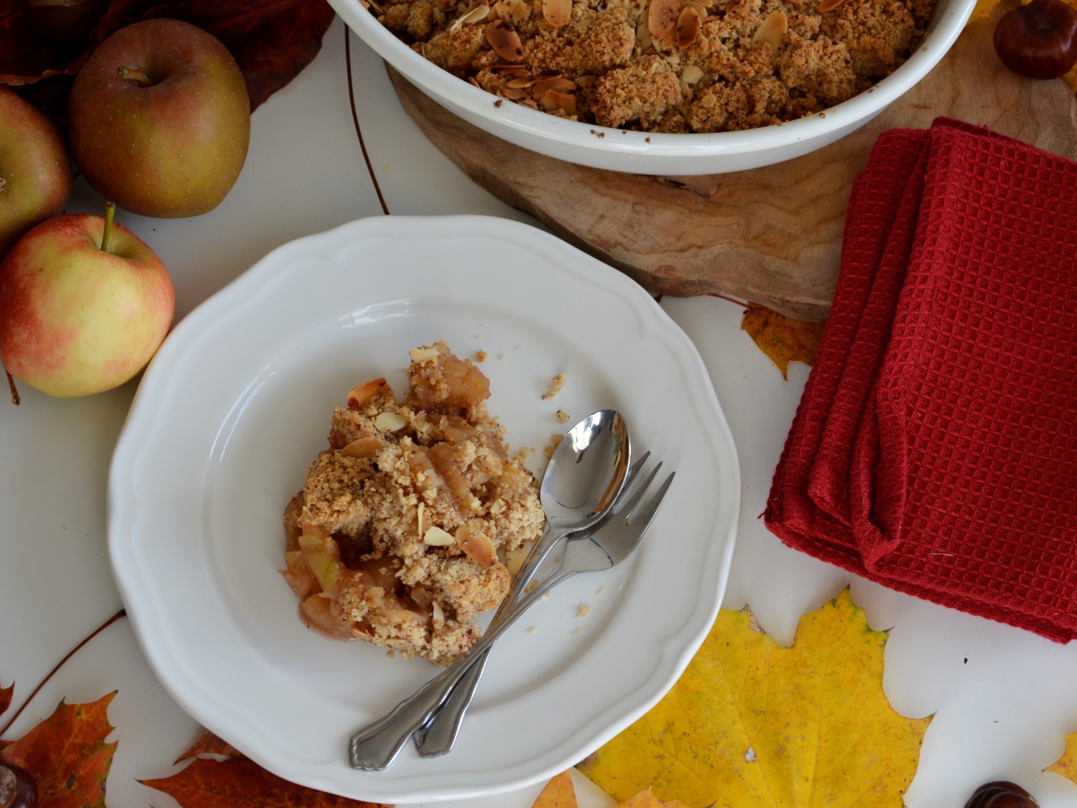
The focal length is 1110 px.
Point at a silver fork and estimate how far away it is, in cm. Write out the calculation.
Position in the image: (437, 689)
Opposite edges: (353, 766), (674, 475)
Apparent size = √((674 − 353)² + (766 − 475)²) = 433 px
Actual size ≈ 14.3 cm
Depth = focal length × actual size / apparent size = 1110 × 14.3 / 433 = 36.7 cm
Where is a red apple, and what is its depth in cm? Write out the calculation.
Position in the image: (160, 118)
Opposite edges: (150, 21), (170, 215)
Apparent size = √((170 − 150)² + (215 − 21)²) = 195 px
Actual size ≈ 6.5 cm
Depth = focal length × actual size / apparent size = 1110 × 6.5 / 195 = 37.0 cm
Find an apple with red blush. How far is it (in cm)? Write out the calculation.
Position in the image: (80, 307)
Opposite edges: (25, 381), (130, 231)
Apparent size = √((130 − 25)² + (381 − 231)²) = 183 px
Actual size ≈ 5.9 cm
Depth = focal length × actual size / apparent size = 1110 × 5.9 / 183 = 35.8 cm
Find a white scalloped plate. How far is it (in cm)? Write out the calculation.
Position in the image: (279, 421)
Opposite edges: (110, 540), (733, 451)
Apparent size = √((733 − 110)² + (540 − 451)²) = 629 px
Actual size ≈ 21.6 cm
Depth = focal length × actual size / apparent size = 1110 × 21.6 / 629 = 38.1 cm
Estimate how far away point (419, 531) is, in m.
0.356
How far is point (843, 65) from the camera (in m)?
0.368
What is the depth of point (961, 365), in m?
0.376
